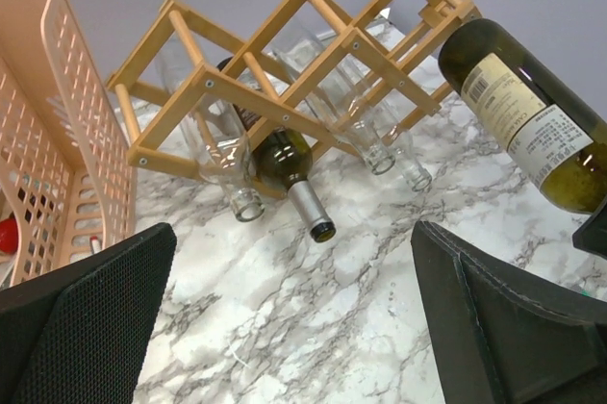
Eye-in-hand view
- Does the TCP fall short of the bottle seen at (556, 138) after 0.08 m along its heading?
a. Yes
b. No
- a
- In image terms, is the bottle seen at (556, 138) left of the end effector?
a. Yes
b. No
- b
